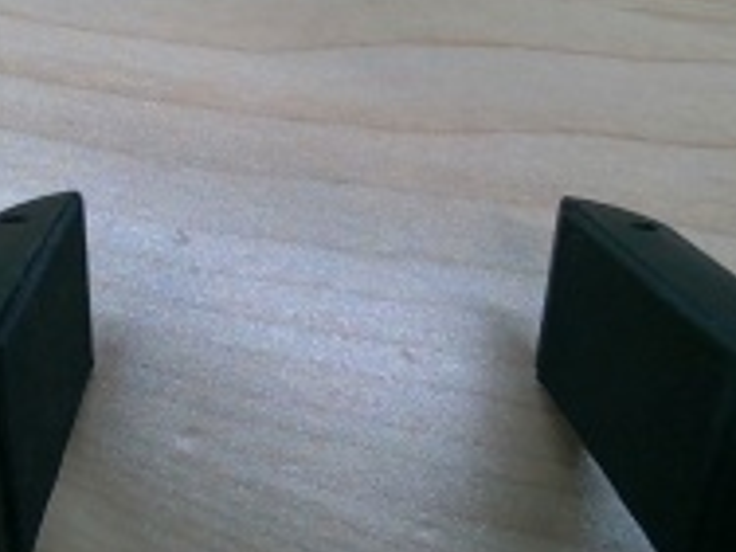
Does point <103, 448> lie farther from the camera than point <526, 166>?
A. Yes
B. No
B

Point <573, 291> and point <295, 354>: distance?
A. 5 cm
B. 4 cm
B

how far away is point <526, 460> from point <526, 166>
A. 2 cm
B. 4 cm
B

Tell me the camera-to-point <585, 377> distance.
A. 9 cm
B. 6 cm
A

